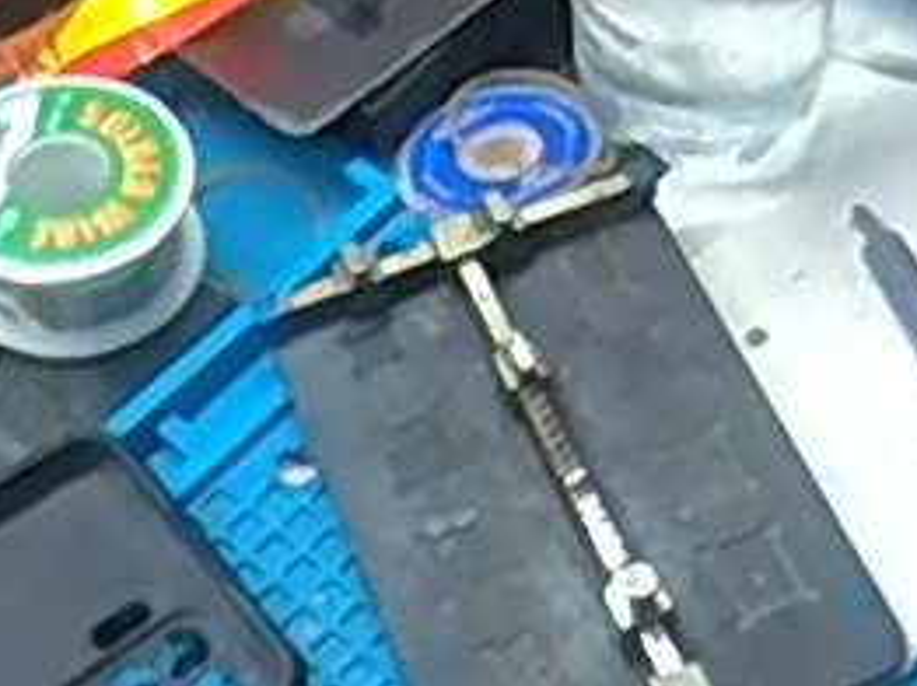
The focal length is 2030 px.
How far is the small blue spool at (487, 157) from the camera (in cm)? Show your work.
Endpoints: (396, 180), (592, 108)
Actual size ≈ 4.7 cm
Apparent size = √((592 − 396)² + (180 − 108)²) = 209 px
Depth = focal length × actual size / apparent size = 2030 × 4.7 / 209 = 45.7 cm
